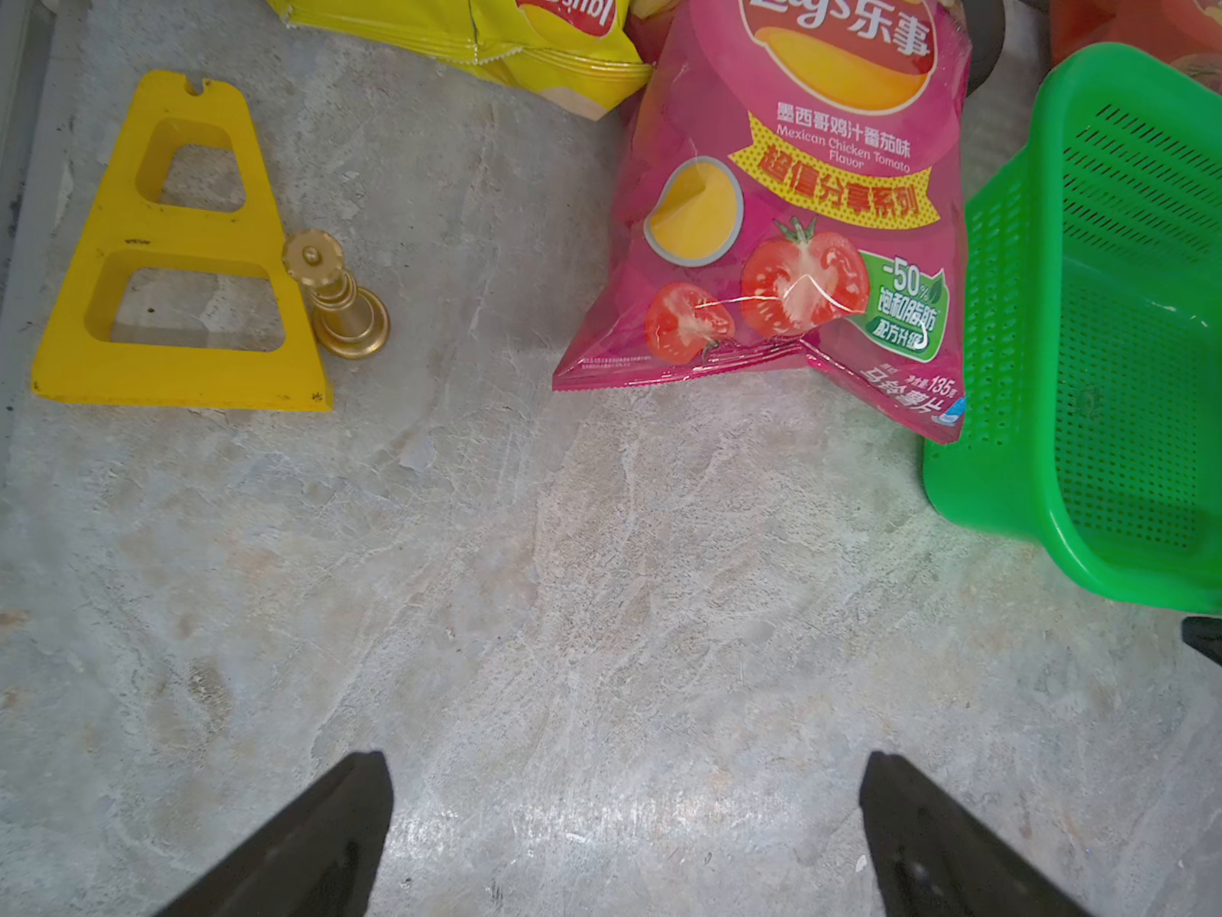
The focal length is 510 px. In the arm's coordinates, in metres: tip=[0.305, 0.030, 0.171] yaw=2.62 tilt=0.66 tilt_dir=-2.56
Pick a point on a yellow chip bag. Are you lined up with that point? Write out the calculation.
Yellow chip bag: at (558, 49)
Spot straight below the gripper: (520, 627)
Error right in the image ≈ 0.004 m
Error up in the image ≈ 0.232 m
Image right, in the arm's axes = (cos(yaw), sin(yaw)) = (cos(2.62), sin(2.62)) = (-0.867, 0.498)
Image up, in the arm's axes = (-sin(yaw), cos(yaw)) = (-0.498, -0.867)
Move = error right × image right + error up × image up = 0.004 × (-0.867, 0.498) + 0.232 × (-0.498, -0.867) = (-0.119, -0.199) m
Target = tip + move = (0.305, 0.030) + (-0.119, -0.199) = (0.186, -0.169) m
Length of the move = √((-0.119)² + (-0.199)²) = 0.232 m
Lined up (within 0.02 m)? 0.232 ≥ 0.02, so no
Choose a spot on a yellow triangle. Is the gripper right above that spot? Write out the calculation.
Yellow triangle: at (136, 234)
Spot straight below the gripper: (520, 627)
Error right in the image ≈ -0.154 m
Error up in the image ≈ 0.153 m
Image right, in the arm's axes = (cos(yaw), sin(yaw)) = (cos(2.62), sin(2.62)) = (-0.867, 0.498)
Image up, in the arm's axes = (-sin(yaw), cos(yaw)) = (-0.498, -0.867)
Move = error right × image right + error up × image up = -0.154 × (-0.867, 0.498) + 0.153 × (-0.498, -0.867) = (0.057, -0.209) m
Target = tip + move = (0.305, 0.030) + (0.057, -0.209) = (0.362, -0.179) m
Length of the move = √(0.057² + (-0.209)²) = 0.217 m
Lined up (within 0.02 m)? 0.217 ≥ 0.02, so no
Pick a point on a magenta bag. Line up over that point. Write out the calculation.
Magenta bag: at (787, 205)
Spot straight below the gripper: (520, 627)
Error right in the image ≈ 0.090 m
Error up in the image ≈ 0.163 m
Image right, in the arm's axes = (cos(yaw), sin(yaw)) = (cos(2.62), sin(2.62)) = (-0.867, 0.498)
Image up, in the arm's axes = (-sin(yaw), cos(yaw)) = (-0.498, -0.867)
Move = error right × image right + error up × image up = 0.090 × (-0.867, 0.498) + 0.163 × (-0.498, -0.867) = (-0.159, -0.097) m
Target = tip + move = (0.305, 0.030) + (-0.159, -0.097) = (0.146, -0.067) m
Length of the move = √((-0.159)² + (-0.097)²) = 0.186 m
Lined up before the move (within 0.02 m)? 0.186 ≥ 0.02, so no
